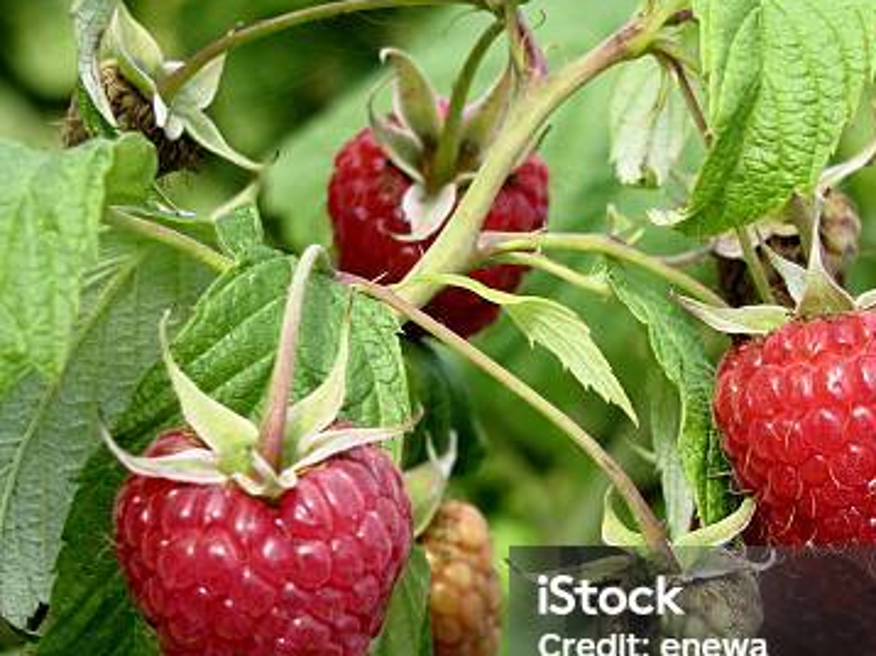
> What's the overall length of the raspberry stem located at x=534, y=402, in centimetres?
2.8 cm.
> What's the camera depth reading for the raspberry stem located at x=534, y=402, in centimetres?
24.1 cm.
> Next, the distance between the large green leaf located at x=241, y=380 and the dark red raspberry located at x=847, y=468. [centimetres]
4.3 cm.
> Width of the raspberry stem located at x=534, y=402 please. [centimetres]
0.1 cm.
